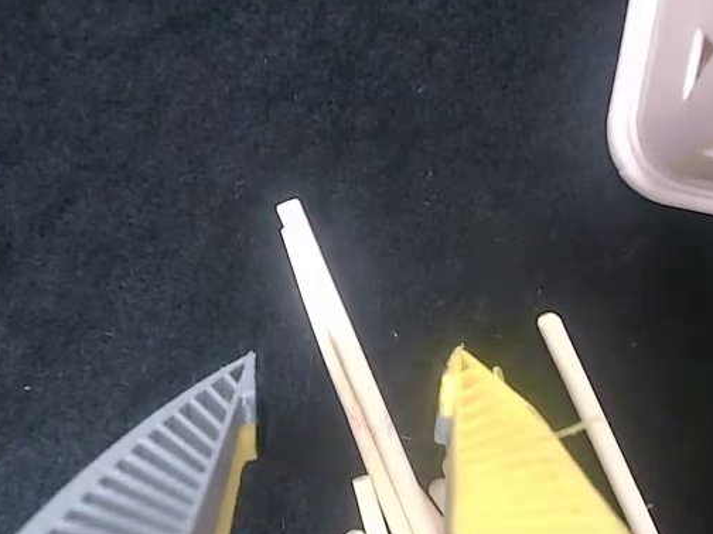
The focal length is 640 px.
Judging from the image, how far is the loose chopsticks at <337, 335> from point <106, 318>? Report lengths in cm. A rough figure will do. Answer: 6 centimeters
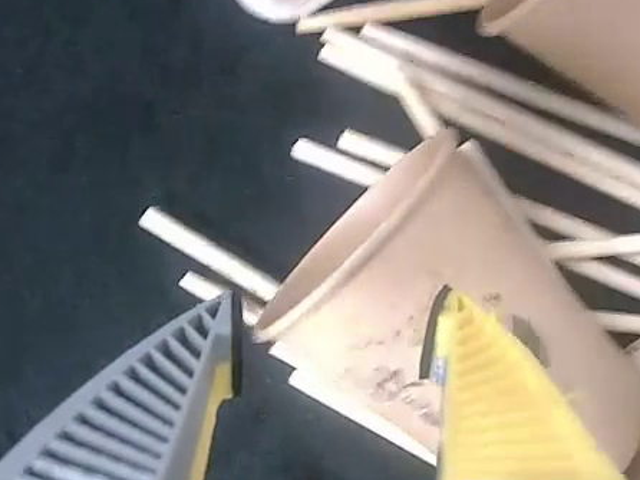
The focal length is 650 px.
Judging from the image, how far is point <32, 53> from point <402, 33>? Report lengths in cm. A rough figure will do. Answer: 13 centimeters
